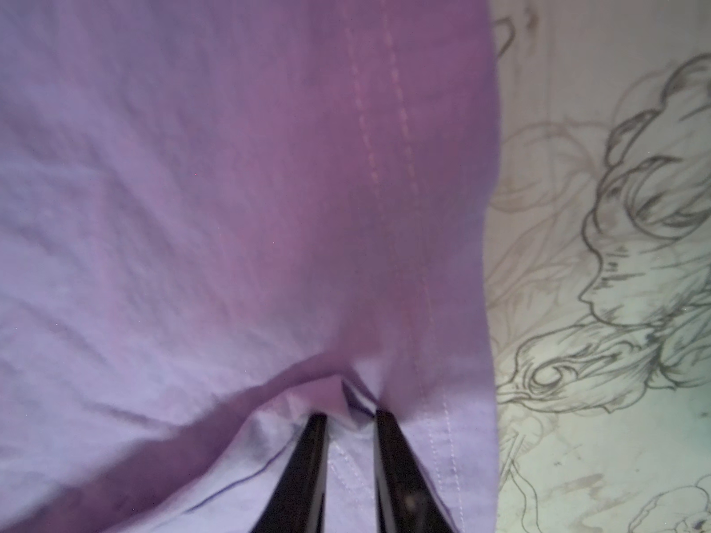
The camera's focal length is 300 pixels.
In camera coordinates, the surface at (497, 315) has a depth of 8.5 centimetres.
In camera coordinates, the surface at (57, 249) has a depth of 6.5 centimetres.
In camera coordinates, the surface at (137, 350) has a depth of 7.7 centimetres.
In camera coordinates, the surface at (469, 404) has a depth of 9.8 centimetres.
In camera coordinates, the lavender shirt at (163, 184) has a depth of 6.2 centimetres.
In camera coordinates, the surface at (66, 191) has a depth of 6.0 centimetres.
